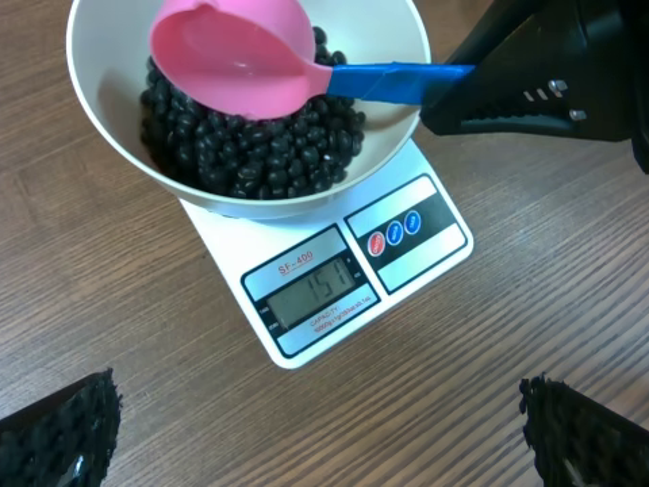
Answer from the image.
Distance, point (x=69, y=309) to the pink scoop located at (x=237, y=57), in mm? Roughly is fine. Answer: 174 millimetres.
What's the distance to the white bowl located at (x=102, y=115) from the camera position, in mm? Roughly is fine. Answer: 189 millimetres.
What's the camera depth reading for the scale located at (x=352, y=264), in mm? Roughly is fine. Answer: 270 millimetres.
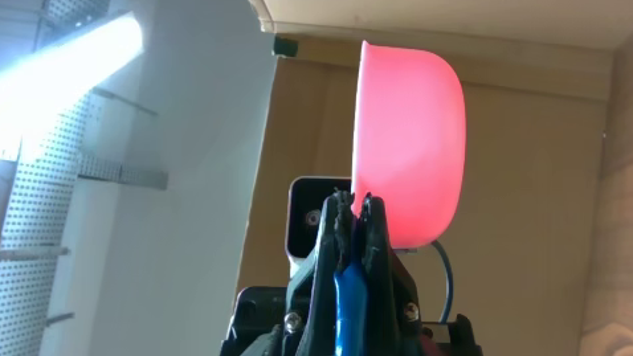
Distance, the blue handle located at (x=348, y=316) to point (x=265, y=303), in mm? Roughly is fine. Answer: 91 millimetres.
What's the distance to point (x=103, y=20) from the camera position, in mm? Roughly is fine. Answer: 1858 millimetres.
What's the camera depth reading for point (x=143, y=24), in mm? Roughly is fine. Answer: 2266 millimetres.
